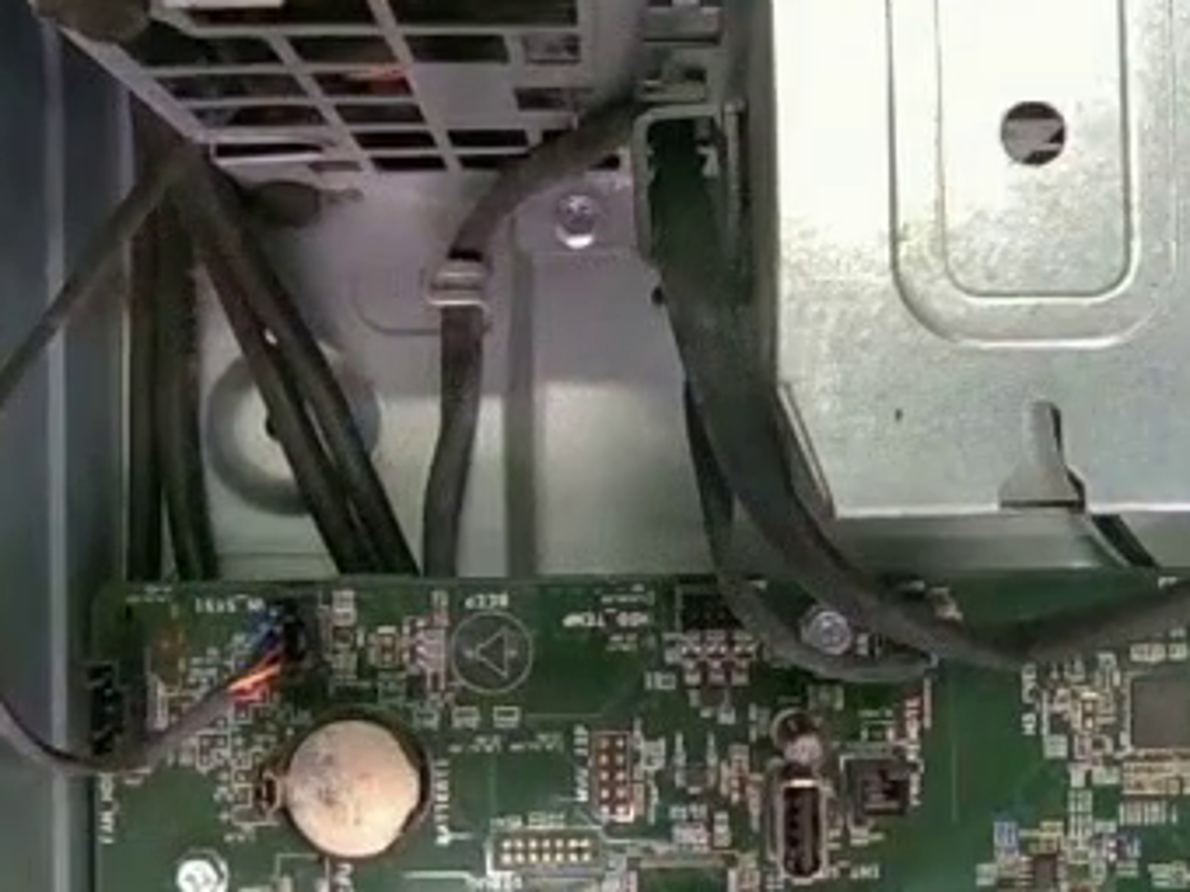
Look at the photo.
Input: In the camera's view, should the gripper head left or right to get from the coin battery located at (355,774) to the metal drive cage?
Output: right
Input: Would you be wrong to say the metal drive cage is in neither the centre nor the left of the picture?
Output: no
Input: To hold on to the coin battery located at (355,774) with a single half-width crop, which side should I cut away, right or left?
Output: right
